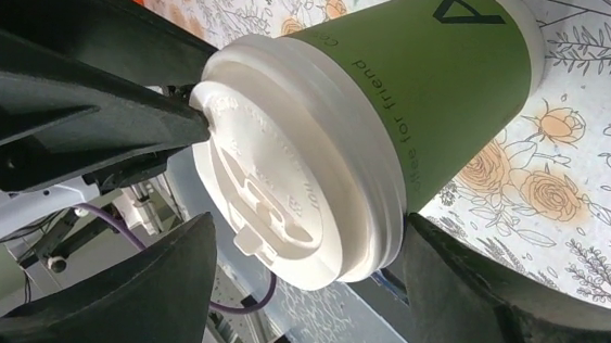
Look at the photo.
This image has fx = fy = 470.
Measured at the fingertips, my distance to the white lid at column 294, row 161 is 30 mm.
